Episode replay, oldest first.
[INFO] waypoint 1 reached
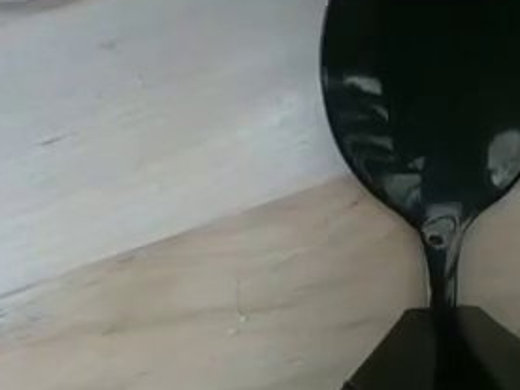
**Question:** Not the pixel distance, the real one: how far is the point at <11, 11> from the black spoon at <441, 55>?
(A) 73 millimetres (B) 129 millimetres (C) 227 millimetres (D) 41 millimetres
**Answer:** (A)

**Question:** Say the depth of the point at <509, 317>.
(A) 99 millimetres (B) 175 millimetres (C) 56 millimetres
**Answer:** (A)

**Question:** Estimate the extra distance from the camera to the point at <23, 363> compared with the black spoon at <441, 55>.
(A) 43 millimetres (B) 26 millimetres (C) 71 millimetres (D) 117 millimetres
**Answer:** (B)

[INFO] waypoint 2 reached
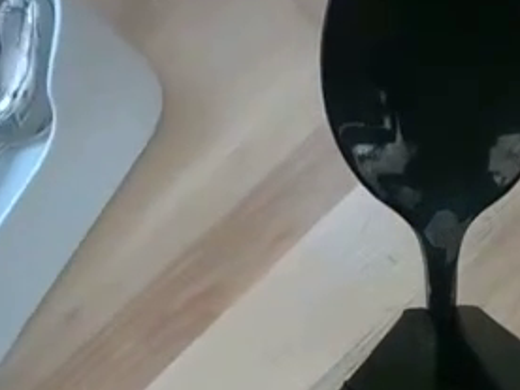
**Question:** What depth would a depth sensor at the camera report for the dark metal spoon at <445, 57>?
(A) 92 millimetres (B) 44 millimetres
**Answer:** (A)

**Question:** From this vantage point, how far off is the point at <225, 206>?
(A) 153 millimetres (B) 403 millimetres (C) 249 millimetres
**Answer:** (C)

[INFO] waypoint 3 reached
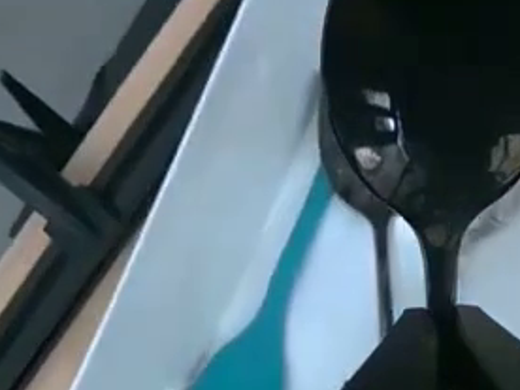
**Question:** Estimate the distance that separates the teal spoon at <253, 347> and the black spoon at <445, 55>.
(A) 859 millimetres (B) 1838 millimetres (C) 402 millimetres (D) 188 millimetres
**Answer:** (D)

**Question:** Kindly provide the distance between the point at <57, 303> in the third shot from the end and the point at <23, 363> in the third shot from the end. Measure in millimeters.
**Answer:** 12 millimetres

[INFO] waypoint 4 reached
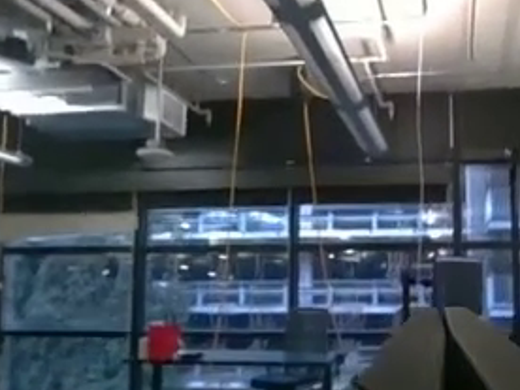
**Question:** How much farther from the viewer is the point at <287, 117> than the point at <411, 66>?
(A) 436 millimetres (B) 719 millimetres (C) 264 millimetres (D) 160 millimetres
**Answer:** (B)

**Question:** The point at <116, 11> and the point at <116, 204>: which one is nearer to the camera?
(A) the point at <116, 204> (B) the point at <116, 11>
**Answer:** (B)

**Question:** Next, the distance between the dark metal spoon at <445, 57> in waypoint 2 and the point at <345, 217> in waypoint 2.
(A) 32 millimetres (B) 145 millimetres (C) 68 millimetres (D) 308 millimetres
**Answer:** (B)

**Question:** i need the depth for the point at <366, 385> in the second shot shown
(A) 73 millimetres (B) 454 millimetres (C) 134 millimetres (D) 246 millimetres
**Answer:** (A)

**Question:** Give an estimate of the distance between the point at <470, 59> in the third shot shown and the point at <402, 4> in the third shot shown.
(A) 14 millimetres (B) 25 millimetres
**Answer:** (A)

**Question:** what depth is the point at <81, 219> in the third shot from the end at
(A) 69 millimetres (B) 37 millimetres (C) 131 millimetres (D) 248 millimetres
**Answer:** (D)

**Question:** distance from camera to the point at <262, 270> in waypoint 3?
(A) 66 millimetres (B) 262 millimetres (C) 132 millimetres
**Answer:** (B)

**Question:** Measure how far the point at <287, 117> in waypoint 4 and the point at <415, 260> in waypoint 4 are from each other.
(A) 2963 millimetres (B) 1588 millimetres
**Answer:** (B)

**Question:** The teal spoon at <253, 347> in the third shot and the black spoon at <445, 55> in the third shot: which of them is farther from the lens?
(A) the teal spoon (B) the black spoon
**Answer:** (A)

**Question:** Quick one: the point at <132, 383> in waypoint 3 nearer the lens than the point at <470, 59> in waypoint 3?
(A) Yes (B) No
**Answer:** (B)

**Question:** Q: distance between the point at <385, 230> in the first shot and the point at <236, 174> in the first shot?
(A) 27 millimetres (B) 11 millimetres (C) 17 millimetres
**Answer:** (A)

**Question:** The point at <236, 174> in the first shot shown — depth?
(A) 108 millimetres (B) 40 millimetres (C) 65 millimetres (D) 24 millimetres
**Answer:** (A)

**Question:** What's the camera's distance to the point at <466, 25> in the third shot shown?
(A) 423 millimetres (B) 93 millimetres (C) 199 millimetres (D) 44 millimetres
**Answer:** (B)

